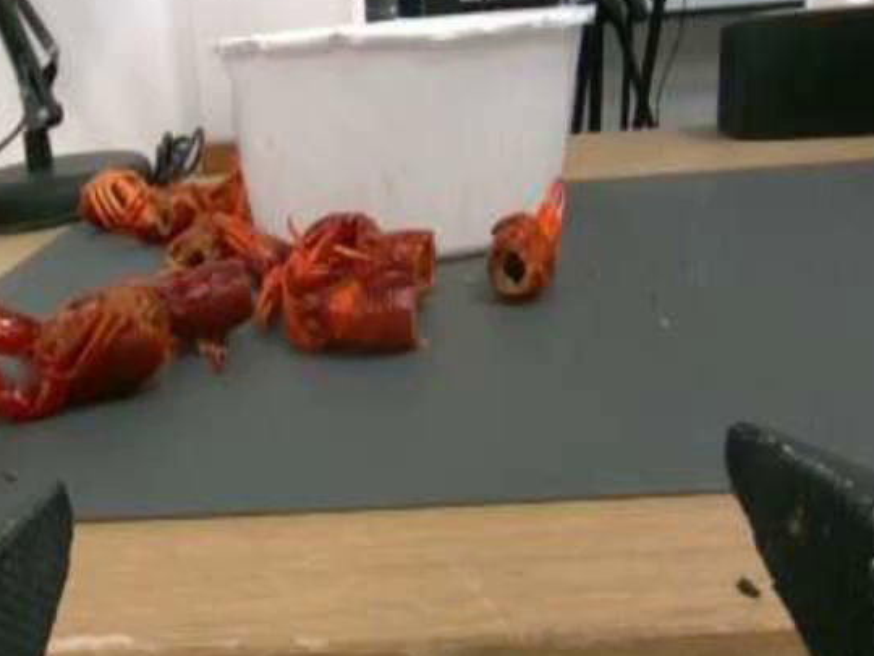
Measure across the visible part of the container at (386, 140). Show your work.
True size ≈ 18.1 cm
Edges: (239, 153), (568, 125)
Size in pixels = √((568 − 239)² + (153 − 125)²) = 330 px
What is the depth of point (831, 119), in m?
0.65
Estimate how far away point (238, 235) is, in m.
0.43
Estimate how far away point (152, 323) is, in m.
0.30
